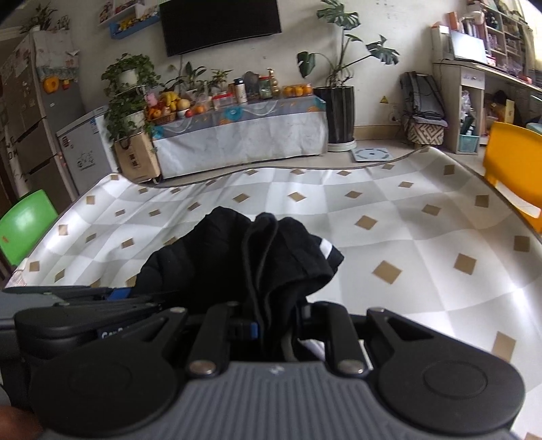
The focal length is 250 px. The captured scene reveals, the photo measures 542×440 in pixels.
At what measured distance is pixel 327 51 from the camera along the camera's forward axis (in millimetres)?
1481

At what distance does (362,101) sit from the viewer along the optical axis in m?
1.689

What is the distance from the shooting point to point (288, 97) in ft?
4.876

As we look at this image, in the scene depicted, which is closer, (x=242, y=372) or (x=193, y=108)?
(x=242, y=372)

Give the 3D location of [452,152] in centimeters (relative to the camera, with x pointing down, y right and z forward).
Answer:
(-61.6, 133.0, 150.4)

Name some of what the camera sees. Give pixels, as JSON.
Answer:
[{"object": "green chair", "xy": [25, 223]}]

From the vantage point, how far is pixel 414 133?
5.034 feet

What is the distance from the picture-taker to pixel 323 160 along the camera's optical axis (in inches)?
61.15

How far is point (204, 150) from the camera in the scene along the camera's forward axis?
1638 millimetres

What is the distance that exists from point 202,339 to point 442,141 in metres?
2.048

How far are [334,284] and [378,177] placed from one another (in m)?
0.539

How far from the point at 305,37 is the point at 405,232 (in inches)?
67.53

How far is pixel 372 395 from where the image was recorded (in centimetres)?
4.5

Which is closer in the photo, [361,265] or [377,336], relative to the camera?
[377,336]

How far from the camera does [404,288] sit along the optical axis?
1.220ft

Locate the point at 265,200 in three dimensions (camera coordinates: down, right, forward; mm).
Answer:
(-96, -32, 736)

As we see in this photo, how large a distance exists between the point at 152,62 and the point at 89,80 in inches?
28.54

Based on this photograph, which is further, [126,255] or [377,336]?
[126,255]
